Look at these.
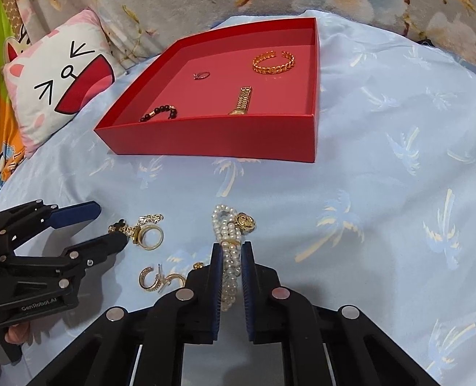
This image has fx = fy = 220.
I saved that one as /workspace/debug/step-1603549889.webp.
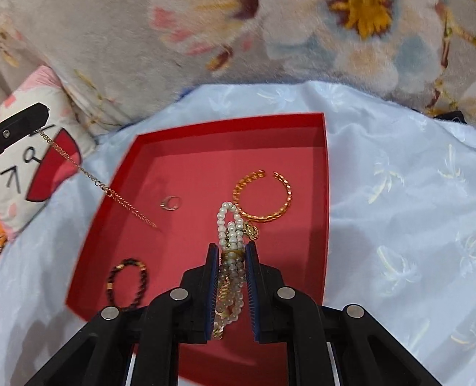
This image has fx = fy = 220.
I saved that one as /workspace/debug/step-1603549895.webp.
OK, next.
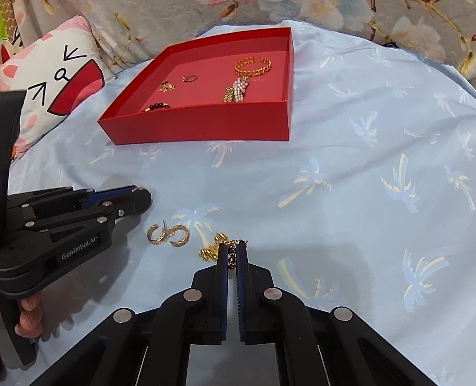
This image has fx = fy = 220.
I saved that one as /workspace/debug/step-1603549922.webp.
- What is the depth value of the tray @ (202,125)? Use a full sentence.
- The tray @ (202,125) has a depth from the camera of 224 mm.
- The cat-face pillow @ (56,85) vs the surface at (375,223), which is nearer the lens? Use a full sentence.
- When the cat-face pillow @ (56,85) and the surface at (375,223) are compared by distance to the camera, the closer is the surface at (375,223).
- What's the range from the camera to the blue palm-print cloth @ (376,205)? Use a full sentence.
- Seen from the camera, the blue palm-print cloth @ (376,205) lies at a depth of 151 mm.
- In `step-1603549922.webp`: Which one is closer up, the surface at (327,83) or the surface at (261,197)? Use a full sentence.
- Between the surface at (261,197) and the surface at (327,83), the nearer to the camera turns out to be the surface at (261,197).
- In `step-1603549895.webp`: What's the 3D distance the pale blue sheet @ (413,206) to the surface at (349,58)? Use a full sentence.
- As the crow flies, the pale blue sheet @ (413,206) to the surface at (349,58) is 174 mm.
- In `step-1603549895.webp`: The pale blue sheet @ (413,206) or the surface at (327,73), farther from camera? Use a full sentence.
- Of the pale blue sheet @ (413,206) and the surface at (327,73), the more remote from the camera is the surface at (327,73).
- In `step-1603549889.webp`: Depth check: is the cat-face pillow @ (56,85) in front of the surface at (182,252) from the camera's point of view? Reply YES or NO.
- NO.
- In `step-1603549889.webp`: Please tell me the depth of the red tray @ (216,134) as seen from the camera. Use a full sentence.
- Judging by eye, the red tray @ (216,134) is 176 mm from the camera.
